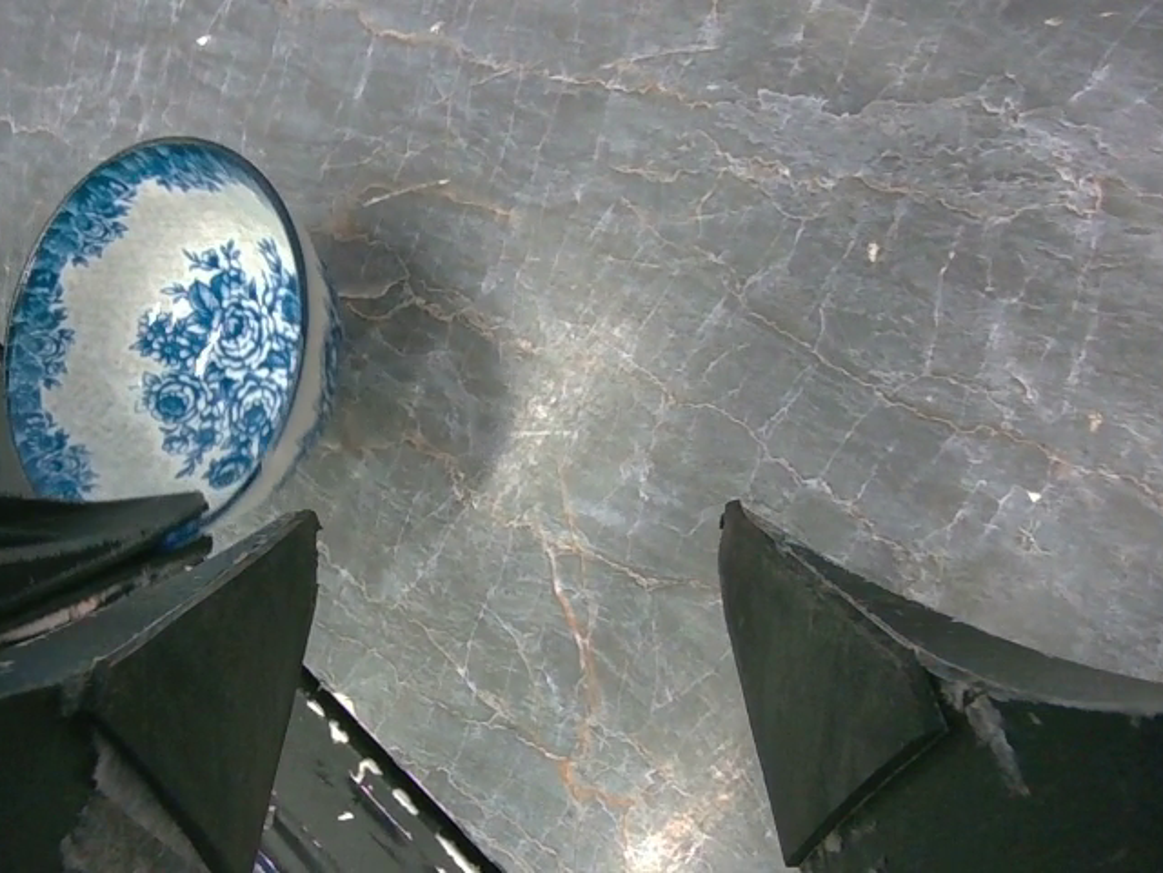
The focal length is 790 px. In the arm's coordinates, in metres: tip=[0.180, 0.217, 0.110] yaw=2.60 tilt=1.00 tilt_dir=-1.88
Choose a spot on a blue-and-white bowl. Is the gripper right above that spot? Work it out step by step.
Blue-and-white bowl: at (173, 344)
Going straight down, the gripper lands at: (632, 514)
Error right in the picture ≈ -0.148 m
Error up in the picture ≈ 0.057 m
Picture right, in the arm's axes = (cos(yaw), sin(yaw)) = (cos(2.60), sin(2.60)) = (-0.857, 0.516)
Picture up, in the arm's axes = (-sin(yaw), cos(yaw)) = (-0.516, -0.857)
Move = error right * picture right + error up * picture up = -0.148 * (-0.857, 0.516) + 0.057 * (-0.516, -0.857) = (0.097, -0.125) m
New position = tip + move = (0.180, 0.217) + (0.097, -0.125) = (0.277, 0.092) m
Distance to move = sqrt(0.097^2 + (-0.125)^2) = 0.158 m
Lined up (within 0.02 m)? 0.158 >= 0.02, so no
